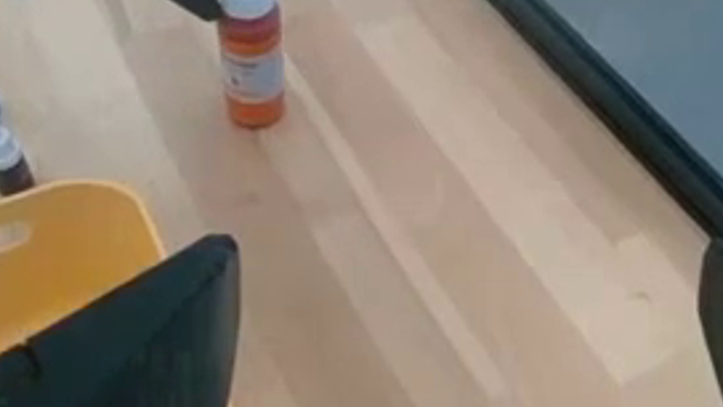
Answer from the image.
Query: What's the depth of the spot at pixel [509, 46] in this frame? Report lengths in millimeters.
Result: 565
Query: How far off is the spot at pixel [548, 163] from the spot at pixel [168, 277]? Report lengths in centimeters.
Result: 43.1
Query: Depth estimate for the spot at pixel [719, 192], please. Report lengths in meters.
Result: 0.471
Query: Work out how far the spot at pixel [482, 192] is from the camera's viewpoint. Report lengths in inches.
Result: 19.1
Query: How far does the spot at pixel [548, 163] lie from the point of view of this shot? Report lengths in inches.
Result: 19.8
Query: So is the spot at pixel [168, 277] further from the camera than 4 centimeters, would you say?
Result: yep
